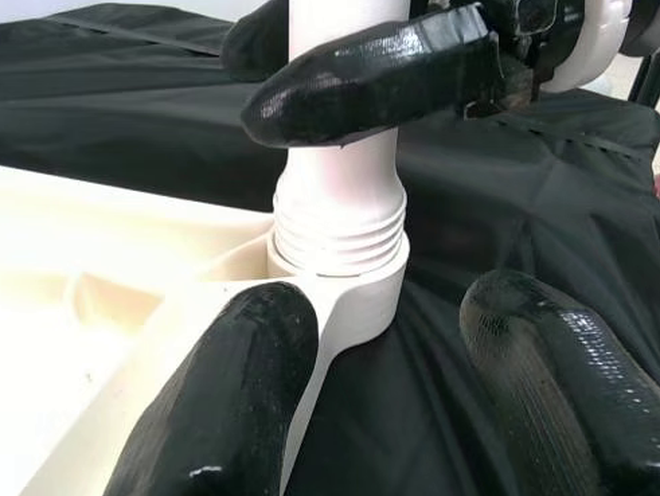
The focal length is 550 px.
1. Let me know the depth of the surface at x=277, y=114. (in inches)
5.3 in
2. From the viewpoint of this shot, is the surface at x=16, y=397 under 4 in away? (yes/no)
no
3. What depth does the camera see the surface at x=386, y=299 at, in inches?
9.2 in
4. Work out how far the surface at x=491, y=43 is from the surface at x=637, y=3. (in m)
0.052 m
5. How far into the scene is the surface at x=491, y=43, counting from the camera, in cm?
13.4 cm
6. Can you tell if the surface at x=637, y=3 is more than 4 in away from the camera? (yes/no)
yes
